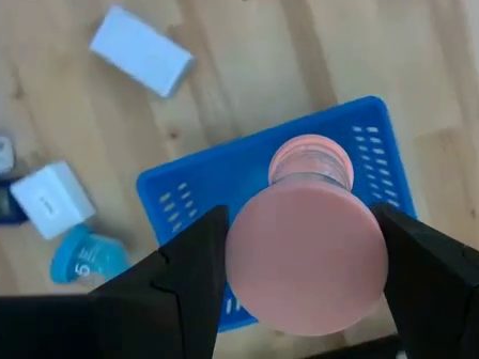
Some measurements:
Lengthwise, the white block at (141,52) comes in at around 0.063 m.
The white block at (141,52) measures 0.034 m across.
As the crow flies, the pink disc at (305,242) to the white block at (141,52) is 0.200 m.
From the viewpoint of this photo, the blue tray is 0.261 m away.
